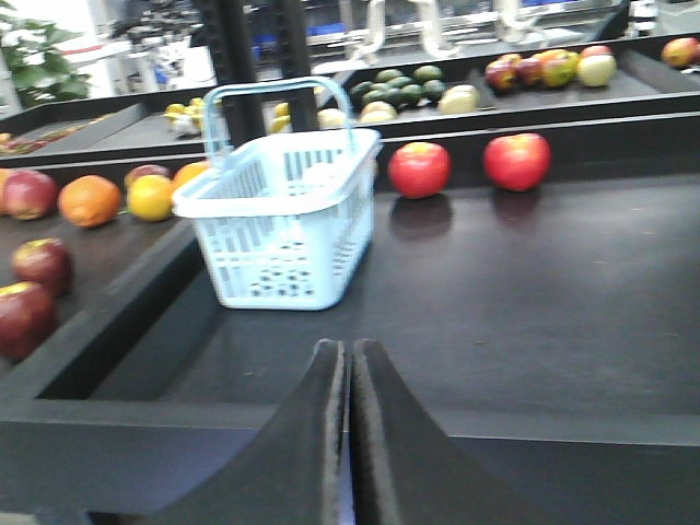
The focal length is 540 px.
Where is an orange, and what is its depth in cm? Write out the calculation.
Position in the image: (91, 199)
Opposite edges: (89, 175), (89, 226)
Apparent size = 226 - 175 = 51 px
Real size ≈ 9.5 cm
Depth = focal length * real size / apparent size = 540 * 9.5 / 51 = 100.6 cm
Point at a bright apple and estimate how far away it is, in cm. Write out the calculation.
Position in the image: (516, 159)
Opposite edges: (483, 161), (550, 161)
Apparent size = 550 - 483 = 67 px
Real size ≈ 10.3 cm
Depth = focal length * real size / apparent size = 540 * 10.3 / 67 = 83.0 cm
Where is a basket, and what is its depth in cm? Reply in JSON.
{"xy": [282, 229], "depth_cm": 58.7}
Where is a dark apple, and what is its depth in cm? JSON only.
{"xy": [42, 261], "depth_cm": 73.3}
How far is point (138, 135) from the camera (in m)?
1.701
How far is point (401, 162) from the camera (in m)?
0.887
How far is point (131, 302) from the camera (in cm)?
58.7
